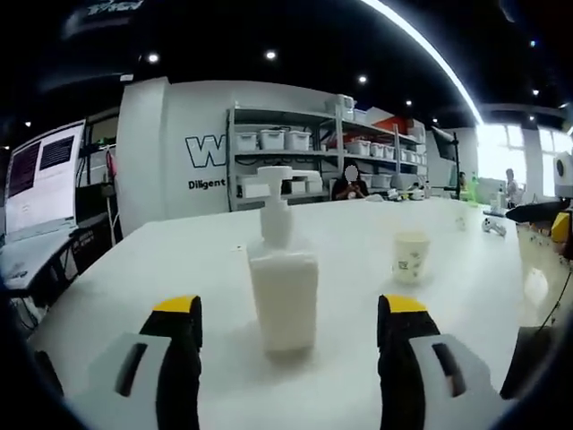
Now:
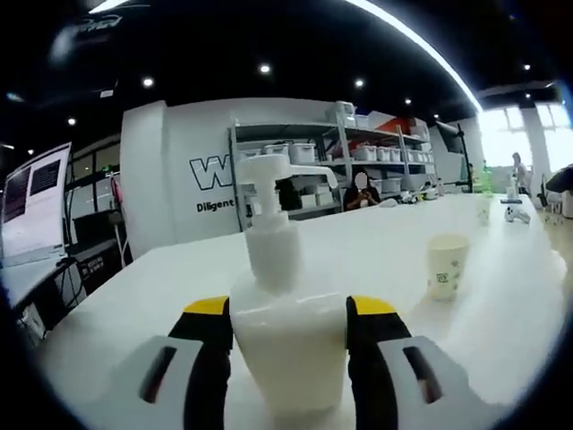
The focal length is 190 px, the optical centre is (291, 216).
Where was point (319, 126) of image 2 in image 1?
[317, 116]
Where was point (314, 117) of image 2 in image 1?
[313, 107]
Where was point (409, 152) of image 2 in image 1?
[403, 152]
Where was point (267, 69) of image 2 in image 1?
[272, 55]
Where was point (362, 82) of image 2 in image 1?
[365, 79]
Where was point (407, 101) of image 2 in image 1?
[408, 102]
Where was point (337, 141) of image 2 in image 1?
[332, 132]
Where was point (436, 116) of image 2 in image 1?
[435, 120]
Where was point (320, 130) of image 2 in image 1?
[317, 120]
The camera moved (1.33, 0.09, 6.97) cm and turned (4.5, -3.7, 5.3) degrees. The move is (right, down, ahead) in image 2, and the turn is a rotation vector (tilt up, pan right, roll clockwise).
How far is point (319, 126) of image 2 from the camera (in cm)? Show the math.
Same point in image 1: (317, 116)
Lens distortion: too large to triangulate
Estimated depth ~ 266.1 cm
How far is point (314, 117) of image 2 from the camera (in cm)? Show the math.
Same point in image 1: (313, 107)
Lens distortion: too large to triangulate
Estimated depth ~ 324.2 cm
